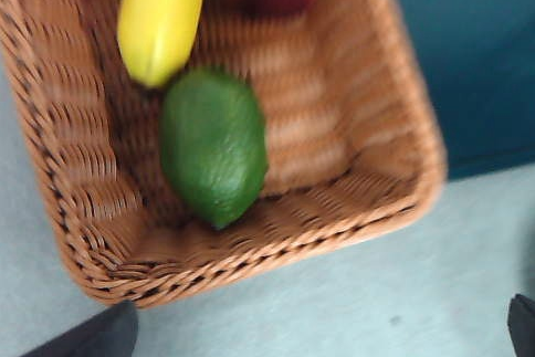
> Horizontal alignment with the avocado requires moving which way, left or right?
left
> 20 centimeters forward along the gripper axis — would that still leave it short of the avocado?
no
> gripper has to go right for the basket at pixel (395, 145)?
yes
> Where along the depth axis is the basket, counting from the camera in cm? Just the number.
28.1
